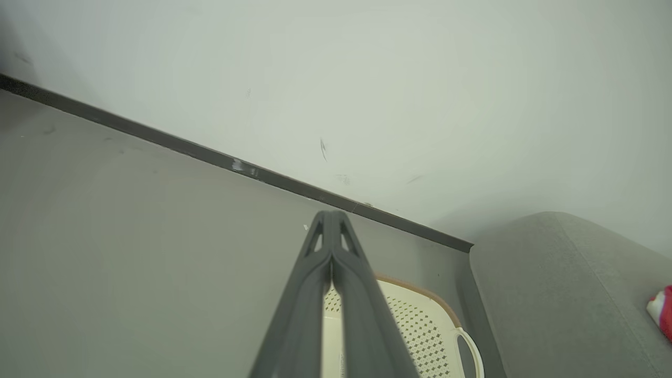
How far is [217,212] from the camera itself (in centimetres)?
60.3

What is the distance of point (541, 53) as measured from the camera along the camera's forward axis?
1.498ft

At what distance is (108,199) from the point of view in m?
0.520

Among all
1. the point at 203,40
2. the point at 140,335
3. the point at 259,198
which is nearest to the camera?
the point at 140,335

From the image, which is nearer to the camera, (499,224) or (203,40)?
(203,40)

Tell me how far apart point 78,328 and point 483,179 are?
856 mm

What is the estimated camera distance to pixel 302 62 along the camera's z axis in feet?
1.693

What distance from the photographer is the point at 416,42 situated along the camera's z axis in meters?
0.471

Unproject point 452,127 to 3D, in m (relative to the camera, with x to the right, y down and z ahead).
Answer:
(0.266, -0.126, 0.573)

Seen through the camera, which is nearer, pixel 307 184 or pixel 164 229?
pixel 164 229

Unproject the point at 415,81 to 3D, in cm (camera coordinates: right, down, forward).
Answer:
(16.4, -20.7, 51.8)

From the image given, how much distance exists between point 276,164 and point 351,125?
0.233 m

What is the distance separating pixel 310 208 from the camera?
2.380ft

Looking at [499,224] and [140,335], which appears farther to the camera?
[499,224]

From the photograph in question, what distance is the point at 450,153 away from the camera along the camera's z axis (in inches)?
24.26

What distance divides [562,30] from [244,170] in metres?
0.747

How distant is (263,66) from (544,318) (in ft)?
2.344

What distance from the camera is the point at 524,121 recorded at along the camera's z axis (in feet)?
1.783

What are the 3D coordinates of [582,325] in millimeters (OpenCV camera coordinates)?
(396, 228, 384)

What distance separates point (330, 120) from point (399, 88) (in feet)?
0.545

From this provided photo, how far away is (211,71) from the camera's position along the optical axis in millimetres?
545

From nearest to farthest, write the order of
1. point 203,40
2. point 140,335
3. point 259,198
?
point 140,335, point 203,40, point 259,198

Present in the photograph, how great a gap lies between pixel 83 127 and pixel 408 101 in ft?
2.592
